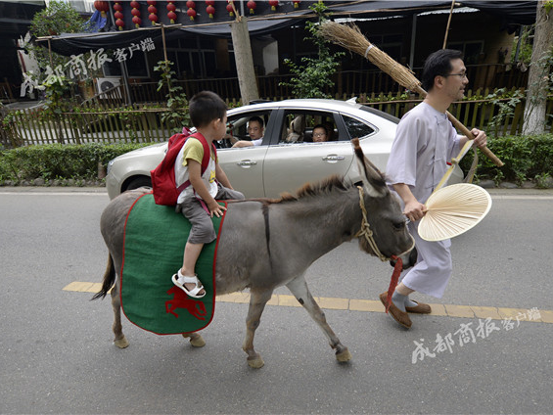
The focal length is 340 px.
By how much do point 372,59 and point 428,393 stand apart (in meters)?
3.45

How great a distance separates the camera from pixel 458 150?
2.71 m

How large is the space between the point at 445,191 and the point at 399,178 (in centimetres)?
30

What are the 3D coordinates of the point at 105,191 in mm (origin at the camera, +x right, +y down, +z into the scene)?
(-3675, -348, 7389)

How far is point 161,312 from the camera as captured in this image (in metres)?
2.31

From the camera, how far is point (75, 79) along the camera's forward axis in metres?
16.5

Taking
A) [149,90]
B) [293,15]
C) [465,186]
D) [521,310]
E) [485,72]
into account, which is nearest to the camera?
[465,186]

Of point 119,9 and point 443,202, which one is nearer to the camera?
point 443,202

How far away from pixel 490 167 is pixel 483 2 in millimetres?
4453

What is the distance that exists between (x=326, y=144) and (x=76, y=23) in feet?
56.1

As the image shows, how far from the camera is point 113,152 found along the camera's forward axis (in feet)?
26.3

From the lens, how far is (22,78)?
65.6 feet

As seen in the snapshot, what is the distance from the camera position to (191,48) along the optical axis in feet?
50.7

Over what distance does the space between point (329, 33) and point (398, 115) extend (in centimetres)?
345

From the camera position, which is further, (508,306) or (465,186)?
(508,306)

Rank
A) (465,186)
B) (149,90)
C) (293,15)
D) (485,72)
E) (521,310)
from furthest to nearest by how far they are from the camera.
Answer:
1. (149,90)
2. (485,72)
3. (293,15)
4. (521,310)
5. (465,186)

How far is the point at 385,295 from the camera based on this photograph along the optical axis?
3.07 m

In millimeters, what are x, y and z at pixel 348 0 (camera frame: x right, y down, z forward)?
(1947, -5560, 9175)

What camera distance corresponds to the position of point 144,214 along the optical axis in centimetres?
232

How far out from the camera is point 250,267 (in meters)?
2.20

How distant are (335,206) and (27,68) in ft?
74.2

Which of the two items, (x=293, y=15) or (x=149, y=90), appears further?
(x=149, y=90)

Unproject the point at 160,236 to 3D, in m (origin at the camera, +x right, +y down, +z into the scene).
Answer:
(-0.76, 0.19, 2.25)
